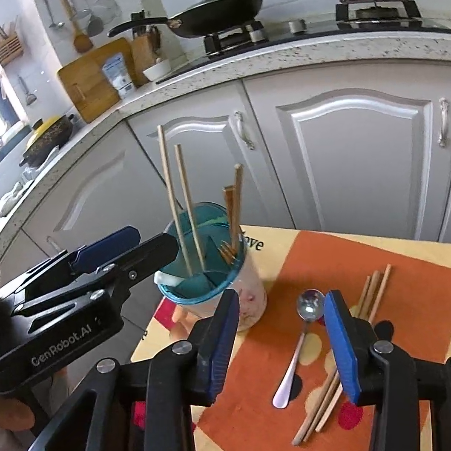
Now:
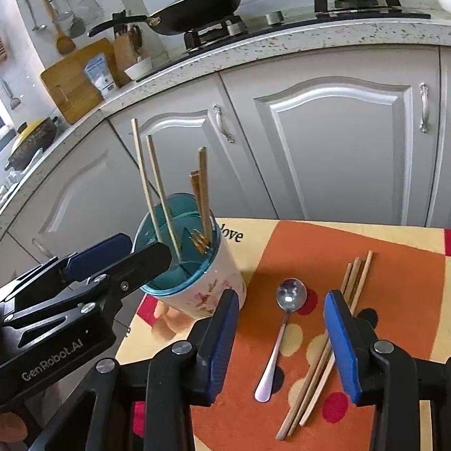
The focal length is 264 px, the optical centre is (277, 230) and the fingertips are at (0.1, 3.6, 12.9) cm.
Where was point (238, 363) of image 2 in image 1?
[256, 370]
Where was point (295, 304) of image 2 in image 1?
[315, 315]
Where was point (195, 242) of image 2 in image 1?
[222, 252]
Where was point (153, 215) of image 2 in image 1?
[177, 222]
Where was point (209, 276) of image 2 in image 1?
[235, 286]
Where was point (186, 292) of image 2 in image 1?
[211, 301]
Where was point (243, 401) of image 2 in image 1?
[260, 407]
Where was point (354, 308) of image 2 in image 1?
[371, 319]
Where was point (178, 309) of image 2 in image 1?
[198, 315]
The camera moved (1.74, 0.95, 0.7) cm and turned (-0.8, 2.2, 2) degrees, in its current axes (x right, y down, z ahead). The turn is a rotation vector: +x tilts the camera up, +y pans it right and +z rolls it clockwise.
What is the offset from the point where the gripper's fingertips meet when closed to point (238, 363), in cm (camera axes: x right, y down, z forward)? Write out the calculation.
In image 1: (256, 370)
Lens distortion: too large to triangulate
Depth: about 29.5 cm
Right of the camera: about -4.9 cm
Down from the camera: about 16.5 cm
Offset = (right, down, depth) - fingertips = (-4.9, 16.5, 29.5) - (0.1, 3.6, 12.9) = (-5.0, 12.9, 16.6) cm
Would closing now pinch that exact spot? no
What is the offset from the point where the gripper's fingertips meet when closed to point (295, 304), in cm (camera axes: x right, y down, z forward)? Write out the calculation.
In image 1: (315, 315)
Lens distortion: too large to triangulate
Depth: about 31.5 cm
Right of the camera: about 2.2 cm
Down from the camera: about 9.1 cm
Offset = (right, down, depth) - fingertips = (2.2, 9.1, 31.5) - (0.1, 3.6, 12.9) = (2.1, 5.5, 18.6) cm
Would closing now pinch that exact spot? no
